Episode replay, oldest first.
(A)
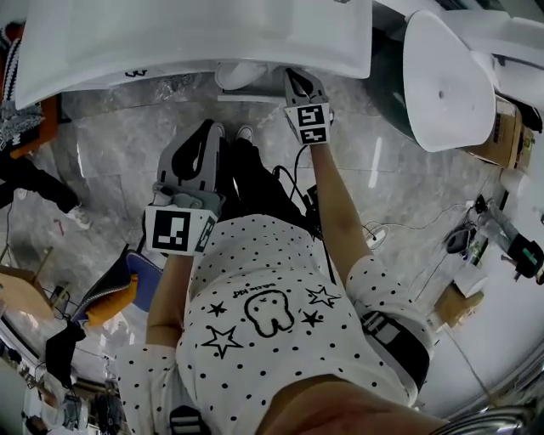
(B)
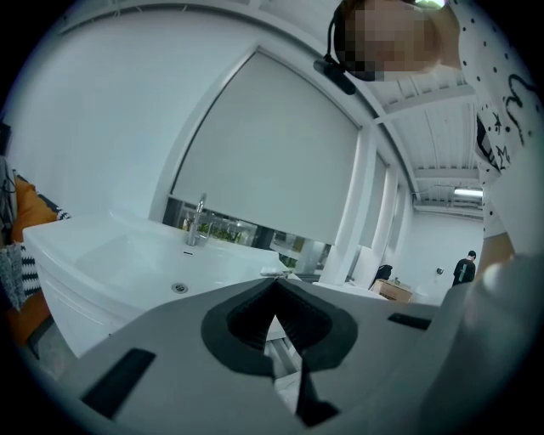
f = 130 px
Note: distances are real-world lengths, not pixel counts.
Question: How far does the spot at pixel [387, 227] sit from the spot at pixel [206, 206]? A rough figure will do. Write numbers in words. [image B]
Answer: two hundred thirty-eight centimetres

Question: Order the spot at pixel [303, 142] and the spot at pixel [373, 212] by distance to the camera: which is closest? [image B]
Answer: the spot at pixel [303, 142]

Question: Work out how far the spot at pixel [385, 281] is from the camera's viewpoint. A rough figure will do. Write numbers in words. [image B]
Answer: one hundred thirty-nine centimetres

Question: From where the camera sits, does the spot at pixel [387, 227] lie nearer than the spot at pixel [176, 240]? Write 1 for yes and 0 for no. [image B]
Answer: 0

